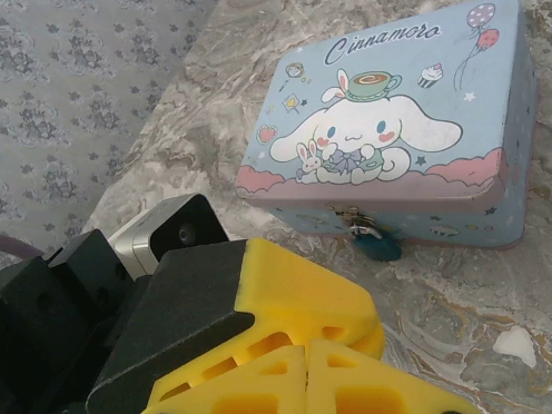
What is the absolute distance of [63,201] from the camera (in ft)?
2.067

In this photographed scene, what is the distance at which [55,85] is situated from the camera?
0.589 m

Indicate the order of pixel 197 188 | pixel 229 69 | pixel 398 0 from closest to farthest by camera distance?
pixel 398 0 → pixel 197 188 → pixel 229 69

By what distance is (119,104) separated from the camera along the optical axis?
0.650 metres

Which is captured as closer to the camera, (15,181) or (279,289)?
(279,289)

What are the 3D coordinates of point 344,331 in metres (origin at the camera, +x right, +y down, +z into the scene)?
(0.017, 0.031, 0.109)

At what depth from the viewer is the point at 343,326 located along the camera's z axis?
0.354 feet

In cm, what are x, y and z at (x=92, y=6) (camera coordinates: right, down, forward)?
(-24.9, -27.4, 59.8)

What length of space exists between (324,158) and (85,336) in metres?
0.172

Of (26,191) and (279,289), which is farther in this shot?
(26,191)

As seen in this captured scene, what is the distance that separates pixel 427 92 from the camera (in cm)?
23.5

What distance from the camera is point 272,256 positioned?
0.392ft

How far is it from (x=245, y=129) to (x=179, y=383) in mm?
383

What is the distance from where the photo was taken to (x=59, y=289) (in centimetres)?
12.7

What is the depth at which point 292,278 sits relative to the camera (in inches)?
4.46

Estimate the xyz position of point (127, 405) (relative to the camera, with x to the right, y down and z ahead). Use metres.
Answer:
(-0.032, 0.043, 0.096)

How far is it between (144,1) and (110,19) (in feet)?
0.194

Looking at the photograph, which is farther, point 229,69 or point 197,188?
point 229,69

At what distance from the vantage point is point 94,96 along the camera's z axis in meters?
0.625

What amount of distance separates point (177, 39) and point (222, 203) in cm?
37.9

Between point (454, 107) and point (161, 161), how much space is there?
15.42 inches

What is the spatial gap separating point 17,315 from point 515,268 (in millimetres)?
238

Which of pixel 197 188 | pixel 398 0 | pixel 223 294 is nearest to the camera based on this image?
pixel 223 294
